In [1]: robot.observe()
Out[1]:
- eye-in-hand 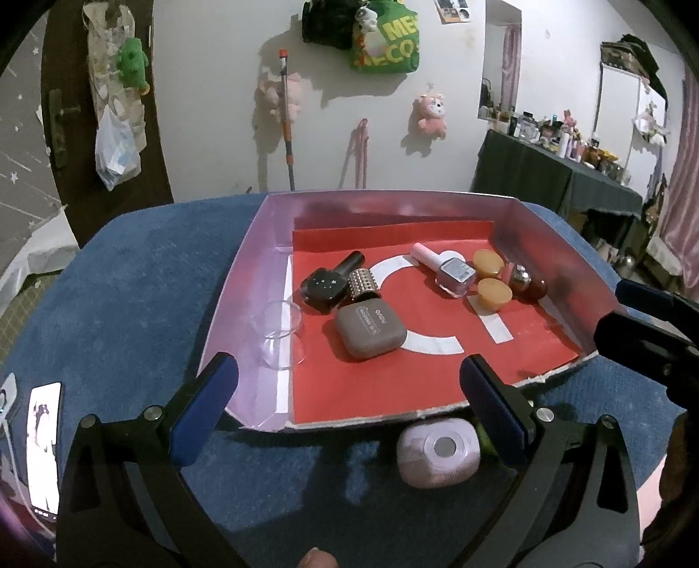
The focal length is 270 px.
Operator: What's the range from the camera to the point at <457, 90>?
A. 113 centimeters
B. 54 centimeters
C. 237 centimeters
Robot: A
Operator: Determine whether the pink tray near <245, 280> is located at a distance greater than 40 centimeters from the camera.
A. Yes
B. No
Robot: B
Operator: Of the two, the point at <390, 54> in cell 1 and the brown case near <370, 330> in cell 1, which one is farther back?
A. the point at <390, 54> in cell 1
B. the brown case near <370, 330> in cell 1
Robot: A
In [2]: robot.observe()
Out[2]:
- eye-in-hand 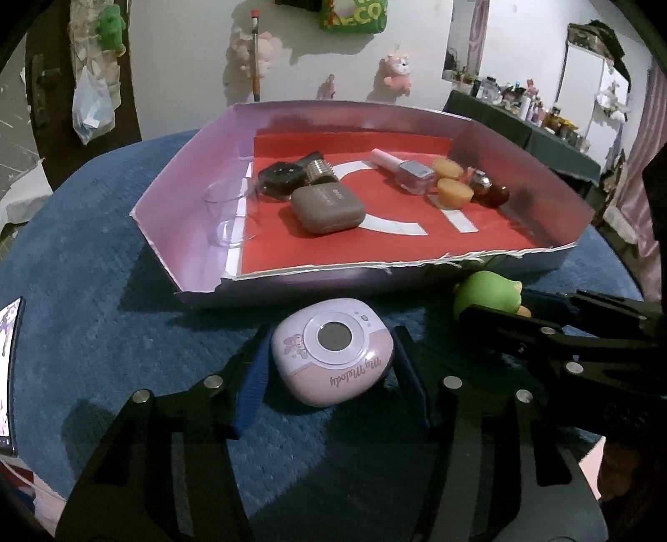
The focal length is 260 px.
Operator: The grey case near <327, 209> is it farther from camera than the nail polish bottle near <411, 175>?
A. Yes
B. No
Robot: B
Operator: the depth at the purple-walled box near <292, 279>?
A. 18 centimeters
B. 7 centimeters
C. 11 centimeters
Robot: C
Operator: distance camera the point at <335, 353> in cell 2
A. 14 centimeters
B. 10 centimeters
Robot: B
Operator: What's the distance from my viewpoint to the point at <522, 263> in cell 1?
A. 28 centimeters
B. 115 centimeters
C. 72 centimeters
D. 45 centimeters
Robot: A
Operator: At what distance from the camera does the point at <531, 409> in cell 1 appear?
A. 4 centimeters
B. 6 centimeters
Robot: B
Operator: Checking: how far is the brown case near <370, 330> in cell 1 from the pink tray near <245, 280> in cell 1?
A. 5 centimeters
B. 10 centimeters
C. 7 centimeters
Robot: B
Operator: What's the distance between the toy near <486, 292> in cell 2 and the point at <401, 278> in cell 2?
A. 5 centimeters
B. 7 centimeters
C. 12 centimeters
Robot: A
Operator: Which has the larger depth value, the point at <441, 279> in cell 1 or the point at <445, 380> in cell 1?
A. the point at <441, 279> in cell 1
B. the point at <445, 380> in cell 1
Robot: A
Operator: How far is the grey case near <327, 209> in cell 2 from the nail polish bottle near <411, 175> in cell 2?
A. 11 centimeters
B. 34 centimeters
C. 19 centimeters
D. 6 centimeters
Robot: A
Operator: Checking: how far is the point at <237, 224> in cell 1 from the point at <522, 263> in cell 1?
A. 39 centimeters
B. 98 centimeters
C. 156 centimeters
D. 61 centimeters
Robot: A
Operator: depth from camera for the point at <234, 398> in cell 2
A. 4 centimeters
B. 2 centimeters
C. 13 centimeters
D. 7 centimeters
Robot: D
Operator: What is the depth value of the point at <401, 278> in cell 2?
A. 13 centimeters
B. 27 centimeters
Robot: A
